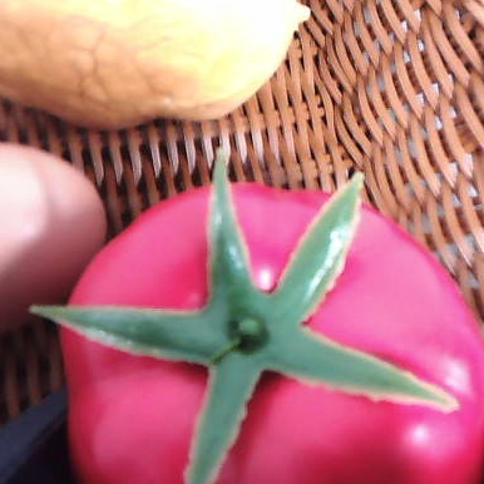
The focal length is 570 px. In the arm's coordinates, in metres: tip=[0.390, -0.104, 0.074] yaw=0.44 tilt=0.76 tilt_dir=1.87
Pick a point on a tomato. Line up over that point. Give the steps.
Tomato: at (374, 444)
Going straight down, the gripper lands at: (287, 380)
Error right in the picture ≈ 0.007 m
Error up in the picture ≈ -0.015 m
Picture right, in the arm's axes = (cos(yaw), sin(yaw)) = (cos(0.44), sin(0.44)) = (0.905, 0.426)
Picture up, in the arm's axes = (-sin(yaw), cos(yaw)) = (-0.426, 0.905)
Move = error right × picture right + error up × picture up = 0.007 × (0.905, 0.426) + (-0.015) × (-0.426, 0.905) = (0.013, -0.011) m
Target = tip + move = (0.390, -0.104) + (0.013, -0.011) = (0.403, -0.115) m
Distance to move = √(0.013² + (-0.011)²) = 0.017 m
Lined up to begin with (within 0.02 m)? 0.017 < 0.02, so yes
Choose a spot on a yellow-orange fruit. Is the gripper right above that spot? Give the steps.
Yellow-orange fruit: at (98, 19)
Going straight down, the gripper lands at: (287, 380)
Error right in the picture ≈ -0.044 m
Error up in the picture ≈ 0.071 m
Picture right, in the arm's axes = (cos(yaw), sin(yaw)) = (cos(0.44), sin(0.44)) = (0.905, 0.426)
Picture up, in the arm's axes = (-sin(yaw), cos(yaw)) = (-0.426, 0.905)
Move = error right × picture right + error up × picture up = -0.044 × (0.905, 0.426) + 0.071 × (-0.426, 0.905) = (-0.070, 0.046) m
Target = tip + move = (0.390, -0.104) + (-0.070, 0.046) = (0.320, -0.058) m
Distance to move = √((-0.070)² + 0.046²) = 0.084 m
Lined up (within 0.02 m)? 0.084 ≥ 0.02, so no
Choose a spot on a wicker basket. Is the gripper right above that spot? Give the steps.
Wicker basket: at (475, 131)
Going straight down, the gripper lands at: (287, 380)
Error right in the picture ≈ 0.046 m
Error up in the picture ≈ 0.060 m
Picture right, in the arm's axes = (cos(yaw), sin(yaw)) = (cos(0.44), sin(0.44)) = (0.905, 0.426)
Picture up, in the arm's axes = (-sin(yaw), cos(yaw)) = (-0.426, 0.905)
Move = error right × picture right + error up × picture up = 0.046 × (0.905, 0.426) + 0.060 × (-0.426, 0.905) = (0.016, 0.074) m
Target = tip + move = (0.390, -0.104) + (0.016, 0.074) = (0.406, -0.030) m
Distance to move = √(0.016² + 0.074²) = 0.076 m
Lined up (within 0.02 m)? 0.076 ≥ 0.02, so no
